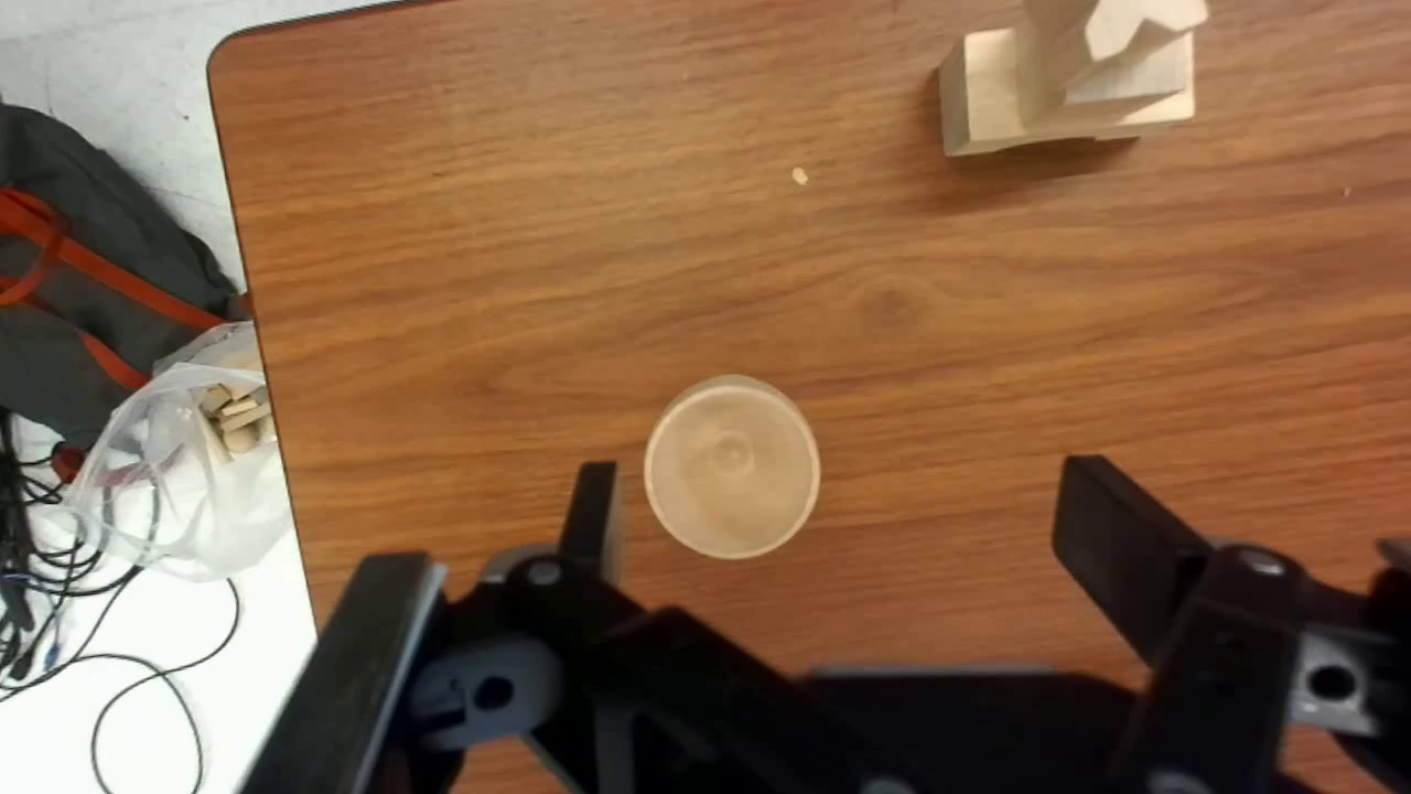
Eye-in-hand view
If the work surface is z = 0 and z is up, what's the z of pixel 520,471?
approximately 0.000 meters
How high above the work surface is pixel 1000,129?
approximately 0.034 meters
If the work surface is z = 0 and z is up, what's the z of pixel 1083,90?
approximately 0.062 meters
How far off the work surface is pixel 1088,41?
approximately 0.084 meters
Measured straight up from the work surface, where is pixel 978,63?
approximately 0.038 meters
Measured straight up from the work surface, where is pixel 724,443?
approximately 0.072 meters
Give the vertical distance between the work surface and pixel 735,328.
approximately 0.000 meters
